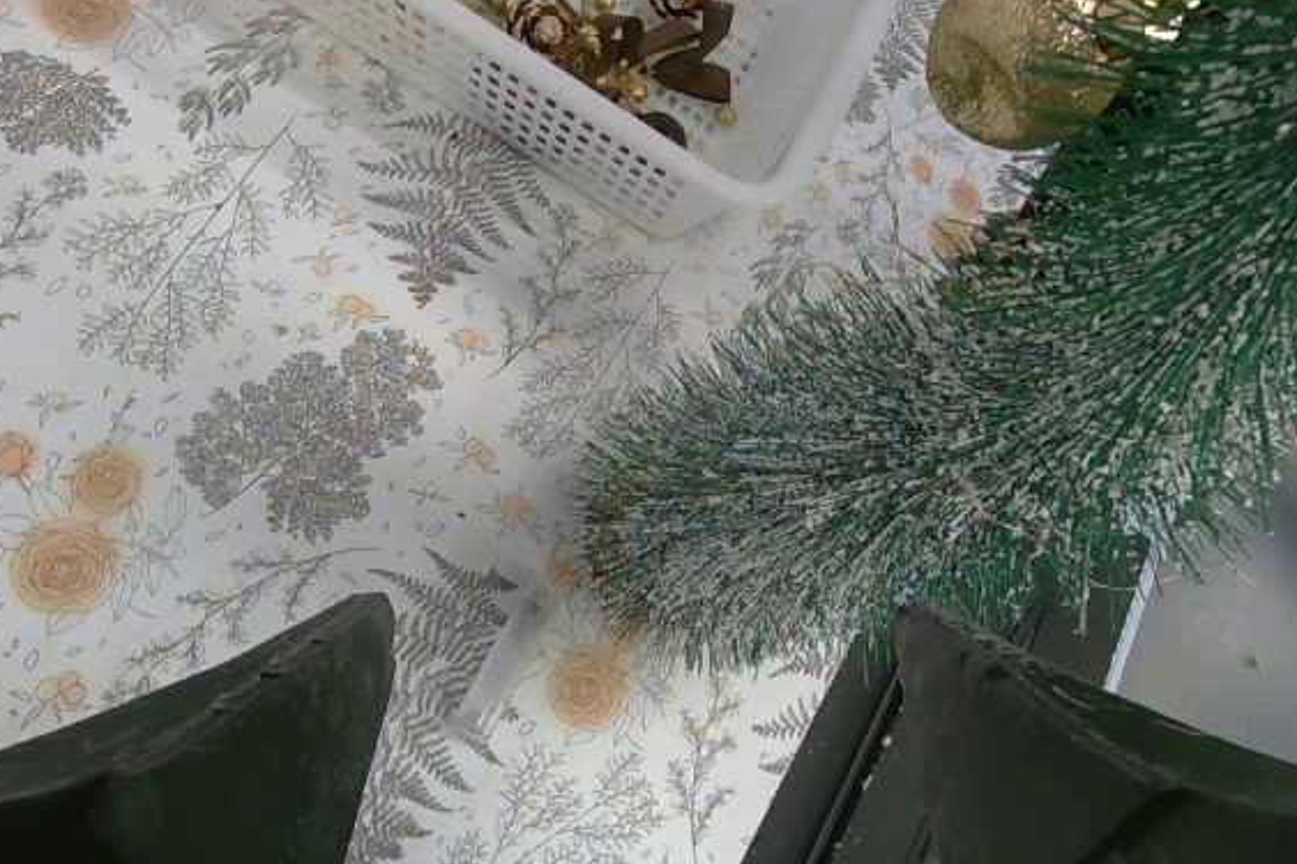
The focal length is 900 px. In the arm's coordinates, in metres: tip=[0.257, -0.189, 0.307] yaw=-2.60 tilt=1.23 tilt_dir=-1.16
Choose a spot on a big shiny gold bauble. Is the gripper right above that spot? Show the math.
Big shiny gold bauble: at (1003, 24)
Where the gripper would land: (428, 747)
Gap right in the picture ≈ 0.054 m
Gap up in the picture ≈ 0.107 m
Picture right, in the arm's axes = (cos(yaw), sin(yaw)) = (cos(-2.60), sin(-2.60)) = (-0.857, -0.516)
Picture up, in the arm's axes = (-sin(yaw), cos(yaw)) = (0.516, -0.857)
Move = gap right * picture right + gap up * picture up = 0.054 * (-0.857, -0.516) + 0.107 * (0.516, -0.857) = (0.009, -0.120) m
Goal = tip + move = (0.257, -0.189) + (0.009, -0.120) = (0.266, -0.309) m
Length of the move = sqrt(0.009^2 + (-0.120)^2) = 0.120 m
Lined up (within 0.02 m)? 0.120 >= 0.02, so no
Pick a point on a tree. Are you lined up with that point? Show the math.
Tree: at (1028, 379)
Where the gripper would land: (428, 747)
Gap right in the picture ≈ 0.083 m
Gap up in the picture ≈ 0.057 m
Picture right, in the arm's axes = (cos(yaw), sin(yaw)) = (cos(-2.60), sin(-2.60)) = (-0.857, -0.516)
Picture up, in the arm's axes = (-sin(yaw), cos(yaw)) = (0.516, -0.857)
Move = gap right * picture right + gap up * picture up = 0.083 * (-0.857, -0.516) + 0.057 * (0.516, -0.857) = (-0.042, -0.092) m
Goal = tip + move = (0.257, -0.189) + (-0.042, -0.092) = (0.215, -0.281) m
Length of the move = sqrt((-0.042)^2 + (-0.092)^2) = 0.101 m
Lined up (within 0.02 m)? 0.101 >= 0.02, so no
